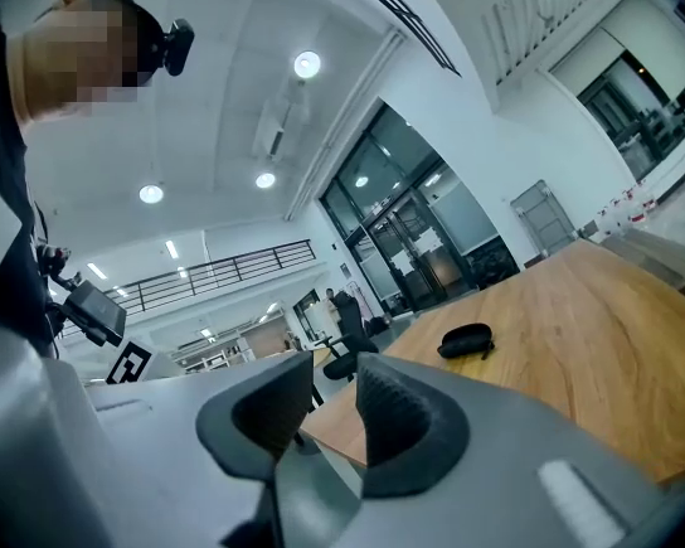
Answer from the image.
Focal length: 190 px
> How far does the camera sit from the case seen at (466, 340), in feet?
~1.5 feet
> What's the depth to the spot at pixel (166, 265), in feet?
~11.2 feet
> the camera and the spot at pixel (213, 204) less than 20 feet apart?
yep
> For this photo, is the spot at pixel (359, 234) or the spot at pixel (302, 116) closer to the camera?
the spot at pixel (302, 116)
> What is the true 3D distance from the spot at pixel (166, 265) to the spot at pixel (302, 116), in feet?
~14.7 feet
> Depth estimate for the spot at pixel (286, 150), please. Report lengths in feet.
~12.3 feet
